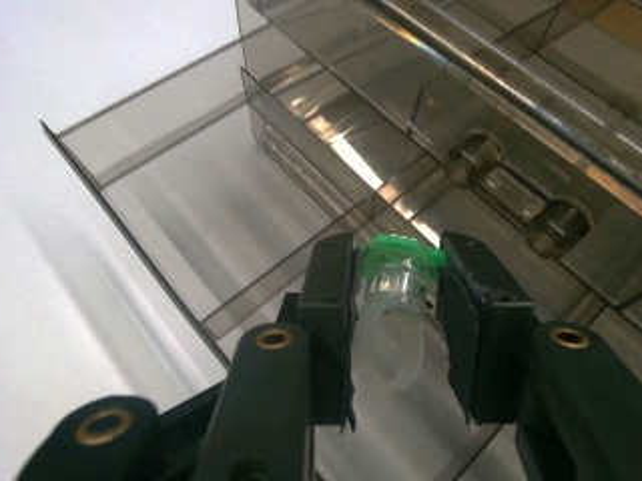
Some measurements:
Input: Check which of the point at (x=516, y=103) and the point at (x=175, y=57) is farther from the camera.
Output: the point at (x=175, y=57)
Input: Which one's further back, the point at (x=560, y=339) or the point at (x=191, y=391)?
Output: the point at (x=191, y=391)
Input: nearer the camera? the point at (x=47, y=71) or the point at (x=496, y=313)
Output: the point at (x=496, y=313)
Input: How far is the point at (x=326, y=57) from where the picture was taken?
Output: 13.6 centimeters
